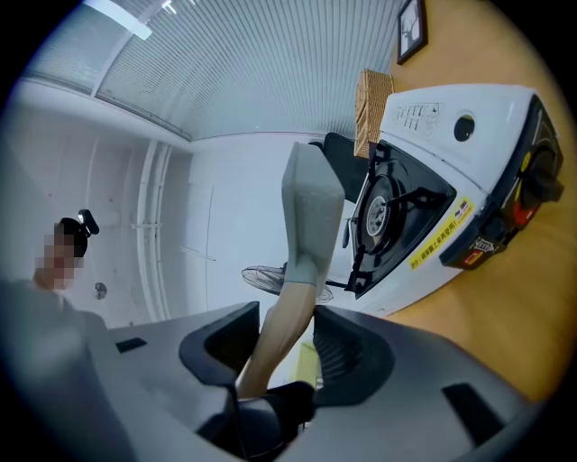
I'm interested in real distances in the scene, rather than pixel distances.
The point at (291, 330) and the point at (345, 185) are 1051 millimeters apart.
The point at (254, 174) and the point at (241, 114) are 504 millimeters apart.
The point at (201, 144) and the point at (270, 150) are 861 millimeters apart.
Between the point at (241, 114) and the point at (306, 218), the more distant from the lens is the point at (241, 114).
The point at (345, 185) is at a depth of 940 millimeters.
